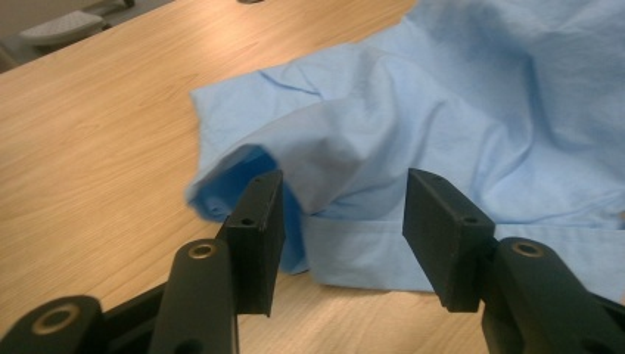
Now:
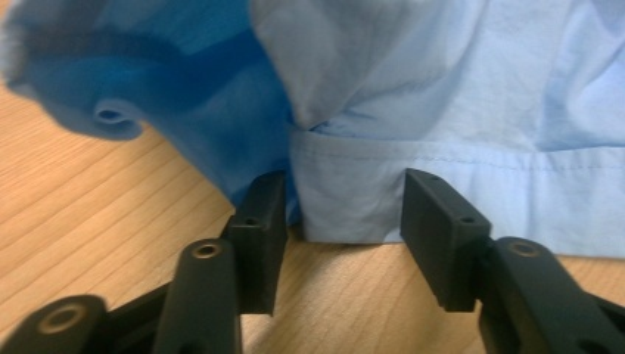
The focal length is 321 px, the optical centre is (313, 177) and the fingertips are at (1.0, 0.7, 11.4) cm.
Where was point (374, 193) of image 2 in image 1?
[354, 254]
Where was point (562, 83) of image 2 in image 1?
[483, 180]
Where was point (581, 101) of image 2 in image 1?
[494, 192]
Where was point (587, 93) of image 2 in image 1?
[499, 186]
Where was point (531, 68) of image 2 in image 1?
[460, 173]
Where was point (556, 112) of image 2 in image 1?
[477, 200]
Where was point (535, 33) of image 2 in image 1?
[462, 150]
